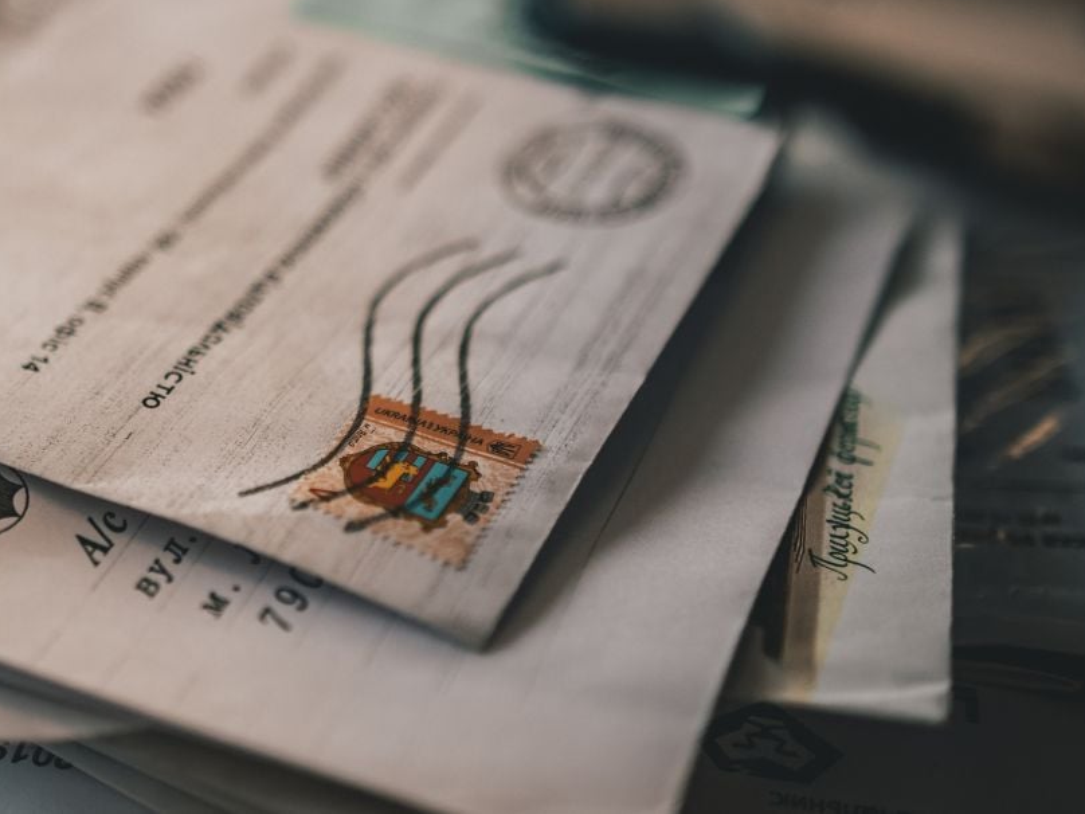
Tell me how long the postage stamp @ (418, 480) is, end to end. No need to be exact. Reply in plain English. My estimate is 0.03 metres.
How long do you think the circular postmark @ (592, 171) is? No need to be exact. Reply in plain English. Somewhere around 0.03 metres.
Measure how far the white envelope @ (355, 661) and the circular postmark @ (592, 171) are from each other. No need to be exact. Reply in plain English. Around 0.09 metres, point to point.
